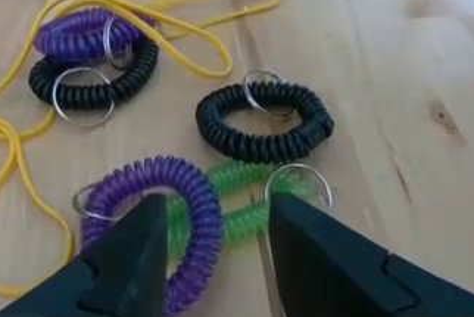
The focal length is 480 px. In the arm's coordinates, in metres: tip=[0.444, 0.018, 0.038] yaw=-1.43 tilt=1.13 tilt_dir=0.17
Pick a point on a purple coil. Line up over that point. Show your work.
Purple coil: pixel (202, 224)
Spot straight below the gripper: (228, 313)
Offset right in the image ~ -0.007 m
Offset up in the image ~ 0.019 m
Image right, in the arm's axes = (cos(yaw), sin(yaw)) = (cos(-1.43), sin(-1.43)) = (0.140, -0.990)
Image up, in the arm's axes = (-sin(yaw), cos(yaw)) = (0.990, 0.140)
Move = offset right * image right + offset up * image up = -0.007 * (0.140, -0.990) + 0.019 * (0.990, 0.140) = (0.018, 0.010) m
New position = tip + move = (0.444, 0.018) + (0.018, 0.010) = (0.462, 0.028) m
Distance to move = sqrt(0.018**2 + 0.010**2) = 0.021 m
Lined up before moving (within 0.02 m)? 0.021 >= 0.02, so no
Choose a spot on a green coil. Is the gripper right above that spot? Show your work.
Green coil: pixel (246, 195)
Spot straight below the gripper: (228, 313)
Offset right in the image ~ 0.009 m
Offset up in the image ~ 0.041 m
Image right, in the arm's axes = (cos(yaw), sin(yaw)) = (cos(-1.43), sin(-1.43)) = (0.140, -0.990)
Image up, in the arm's axes = (-sin(yaw), cos(yaw)) = (0.990, 0.140)
Move = offset right * image right + offset up * image up = 0.009 * (0.140, -0.990) + 0.041 * (0.990, 0.140) = (0.042, -0.003) m
New position = tip + move = (0.444, 0.018) + (0.042, -0.003) = (0.486, 0.015) m
Distance to move = sqrt(0.042**2 + (-0.003)**2) = 0.042 m
Lined up (within 0.02 m)? 0.042 >= 0.02, so no
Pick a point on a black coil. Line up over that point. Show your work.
Black coil: pixel (262, 121)
Spot straight below the gripper: (228, 313)
Offset right in the image ~ 0.018 m
Offset up in the image ~ 0.077 m
Image right, in the arm's axes = (cos(yaw), sin(yaw)) = (cos(-1.43), sin(-1.43)) = (0.140, -0.990)
Image up, in the arm's axes = (-sin(yaw), cos(yaw)) = (0.990, 0.140)
Move = offset right * image right + offset up * image up = 0.018 * (0.140, -0.990) + 0.077 * (0.990, 0.140) = (0.079, -0.007) m
New position = tip + move = (0.444, 0.018) + (0.079, -0.007) = (0.523, 0.011) m
Distance to move = sqrt(0.079**2 + (-0.007)**2) = 0.079 m
Lined up before moving (within 0.02 m)? 0.079 >= 0.02, so no
